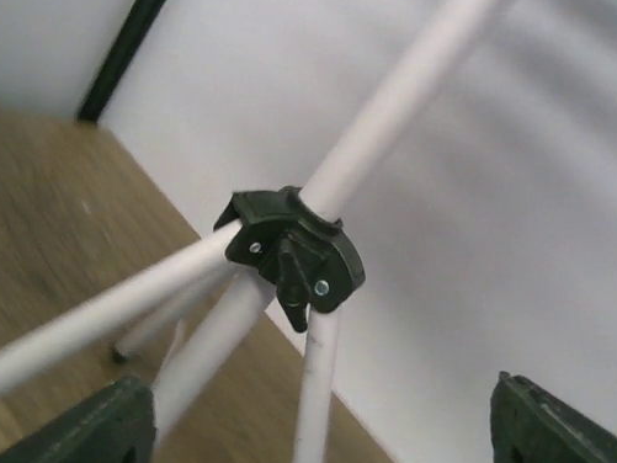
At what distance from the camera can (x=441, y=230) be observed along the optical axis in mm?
567

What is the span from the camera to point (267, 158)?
2.233ft

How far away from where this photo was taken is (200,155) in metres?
0.738

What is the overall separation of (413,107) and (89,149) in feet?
2.133

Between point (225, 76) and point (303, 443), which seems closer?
point (303, 443)

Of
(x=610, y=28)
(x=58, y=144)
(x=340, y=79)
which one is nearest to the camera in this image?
(x=610, y=28)

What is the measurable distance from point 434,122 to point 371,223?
0.473 feet

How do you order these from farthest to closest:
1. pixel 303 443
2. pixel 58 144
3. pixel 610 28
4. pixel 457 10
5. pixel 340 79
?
pixel 58 144 > pixel 340 79 > pixel 610 28 > pixel 303 443 > pixel 457 10

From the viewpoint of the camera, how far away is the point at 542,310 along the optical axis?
0.516 m

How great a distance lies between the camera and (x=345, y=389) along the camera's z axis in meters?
0.625

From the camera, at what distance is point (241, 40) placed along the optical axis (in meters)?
0.700

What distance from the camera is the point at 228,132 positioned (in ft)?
2.338

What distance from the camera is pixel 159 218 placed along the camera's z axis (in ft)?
2.287

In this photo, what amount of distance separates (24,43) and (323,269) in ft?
2.329

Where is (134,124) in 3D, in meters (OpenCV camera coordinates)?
(-0.290, -0.178, 0.805)

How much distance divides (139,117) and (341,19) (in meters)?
0.379

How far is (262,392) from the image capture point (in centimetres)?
54.1

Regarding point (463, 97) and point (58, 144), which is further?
point (58, 144)

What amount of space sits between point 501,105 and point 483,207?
11.6 cm

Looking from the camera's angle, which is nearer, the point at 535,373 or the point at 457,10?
the point at 457,10

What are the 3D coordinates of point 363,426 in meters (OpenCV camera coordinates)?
(0.070, 0.247, 0.606)

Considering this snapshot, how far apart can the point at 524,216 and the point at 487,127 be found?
0.356 ft

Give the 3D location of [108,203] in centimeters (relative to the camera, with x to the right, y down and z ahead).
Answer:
(-26.9, -3.7, 64.9)
